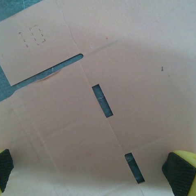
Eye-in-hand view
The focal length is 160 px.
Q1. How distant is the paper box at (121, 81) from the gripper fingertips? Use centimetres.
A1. 4.8

